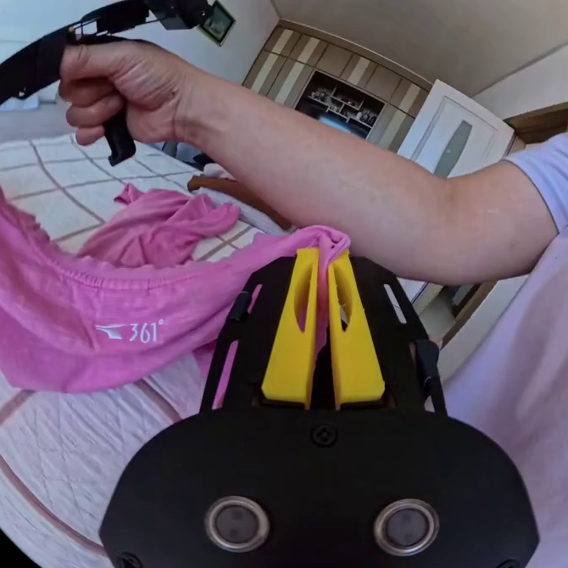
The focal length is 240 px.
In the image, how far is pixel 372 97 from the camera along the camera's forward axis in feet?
9.415

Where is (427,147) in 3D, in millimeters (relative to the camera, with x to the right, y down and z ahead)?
(1315, -1246, 1690)

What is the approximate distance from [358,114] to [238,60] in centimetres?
224.4

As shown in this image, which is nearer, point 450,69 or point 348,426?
point 348,426

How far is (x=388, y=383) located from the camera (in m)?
0.064

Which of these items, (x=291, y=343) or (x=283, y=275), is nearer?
(x=291, y=343)

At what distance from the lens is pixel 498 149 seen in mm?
1393

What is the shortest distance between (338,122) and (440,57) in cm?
205.0

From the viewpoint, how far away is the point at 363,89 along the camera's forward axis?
284.2 cm

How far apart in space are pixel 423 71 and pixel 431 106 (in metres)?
1.932

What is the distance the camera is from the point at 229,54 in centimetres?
237.9

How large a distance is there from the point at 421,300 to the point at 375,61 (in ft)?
12.261

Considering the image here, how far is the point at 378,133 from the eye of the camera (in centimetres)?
314.5

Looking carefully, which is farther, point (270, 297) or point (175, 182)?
point (175, 182)

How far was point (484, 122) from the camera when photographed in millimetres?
1341

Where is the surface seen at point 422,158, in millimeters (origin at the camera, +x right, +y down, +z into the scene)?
(1276, -1142, 1755)

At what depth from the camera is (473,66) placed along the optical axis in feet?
4.770

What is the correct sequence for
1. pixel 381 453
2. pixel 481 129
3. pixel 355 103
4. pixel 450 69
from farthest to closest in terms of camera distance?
pixel 355 103 > pixel 450 69 > pixel 481 129 > pixel 381 453

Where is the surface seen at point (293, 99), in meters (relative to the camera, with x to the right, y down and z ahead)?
(0.081, -3.049, 3.209)

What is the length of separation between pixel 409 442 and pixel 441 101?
257.9 cm

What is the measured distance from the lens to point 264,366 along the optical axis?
0.074 m

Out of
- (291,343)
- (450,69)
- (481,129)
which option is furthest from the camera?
(450,69)

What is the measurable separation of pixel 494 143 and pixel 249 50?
12.424 ft
